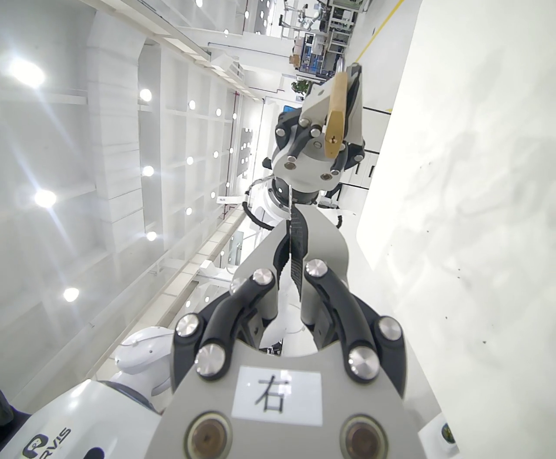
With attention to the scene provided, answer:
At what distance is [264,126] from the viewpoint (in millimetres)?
5524

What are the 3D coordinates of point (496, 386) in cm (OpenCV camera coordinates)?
(19.5, 15.1, 16.7)

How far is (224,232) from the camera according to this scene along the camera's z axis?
18.592 ft

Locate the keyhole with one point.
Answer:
(332, 140)

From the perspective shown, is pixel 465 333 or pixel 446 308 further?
pixel 446 308

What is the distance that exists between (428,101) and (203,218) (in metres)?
5.482

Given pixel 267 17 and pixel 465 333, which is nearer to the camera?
pixel 465 333

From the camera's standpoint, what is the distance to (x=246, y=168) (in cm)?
574.2

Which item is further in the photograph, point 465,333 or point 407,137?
point 407,137

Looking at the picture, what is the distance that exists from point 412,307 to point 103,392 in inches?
21.88

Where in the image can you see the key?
[289, 202]

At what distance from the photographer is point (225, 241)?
553.7cm

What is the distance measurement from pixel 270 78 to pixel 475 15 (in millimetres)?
6041

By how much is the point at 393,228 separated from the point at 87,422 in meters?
0.624

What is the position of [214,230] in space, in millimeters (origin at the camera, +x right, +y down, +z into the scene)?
(-1781, 262, 5633)

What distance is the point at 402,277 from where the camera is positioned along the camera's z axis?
0.359m

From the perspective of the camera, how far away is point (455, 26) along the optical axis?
0.290 meters

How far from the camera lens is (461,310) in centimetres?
22.7

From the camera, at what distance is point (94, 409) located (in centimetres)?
30.7
